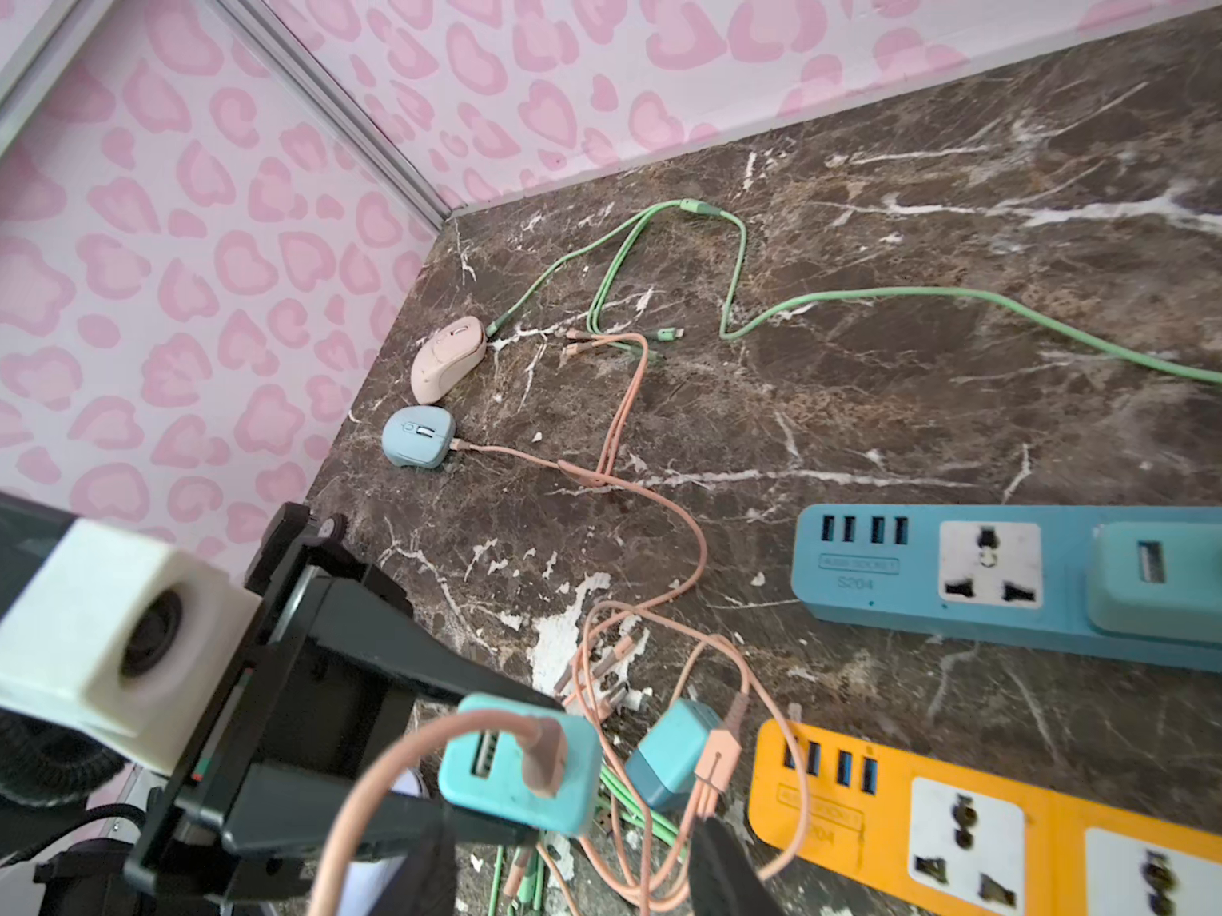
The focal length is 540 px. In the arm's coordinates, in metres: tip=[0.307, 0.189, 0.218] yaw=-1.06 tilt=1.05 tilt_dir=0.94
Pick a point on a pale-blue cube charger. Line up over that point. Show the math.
Pale-blue cube charger: at (490, 790)
Where the gripper would land: (822, 770)
Offset right in the picture ~ -0.044 m
Offset up in the picture ~ -0.003 m
Picture right, in the arm's axes = (cos(yaw), sin(yaw)) = (cos(-1.06), sin(-1.06)) = (0.489, -0.872)
Picture up, in the arm's axes = (-sin(yaw), cos(yaw)) = (0.872, 0.489)
Move = offset right * picture right + offset up * picture up = -0.044 * (0.489, -0.872) + (-0.003) * (0.872, 0.489) = (-0.024, 0.037) m
New position = tip + move = (0.307, 0.189) + (-0.024, 0.037) = (0.283, 0.226) m
Length of the move = sqrt((-0.024)**2 + 0.037**2) = 0.044 m
Already lined up (within 0.02 m)? 0.044 >= 0.02, so no
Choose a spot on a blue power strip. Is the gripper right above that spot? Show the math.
Blue power strip: at (953, 571)
Where the gripper would land: (822, 770)
Offset right in the picture ~ 0.066 m
Offset up in the picture ~ 0.073 m
Picture right, in the arm's axes = (cos(yaw), sin(yaw)) = (cos(-1.06), sin(-1.06)) = (0.489, -0.872)
Picture up, in the arm's axes = (-sin(yaw), cos(yaw)) = (0.872, 0.489)
Move = offset right * picture right + offset up * picture up = 0.066 * (0.489, -0.872) + 0.073 * (0.872, 0.489) = (0.096, -0.022) m
New position = tip + move = (0.307, 0.189) + (0.096, -0.022) = (0.403, 0.167) m
Length of the move = sqrt(0.096**2 + (-0.022)**2) = 0.098 m
Lined up (within 0.02 m)? 0.098 >= 0.02, so no
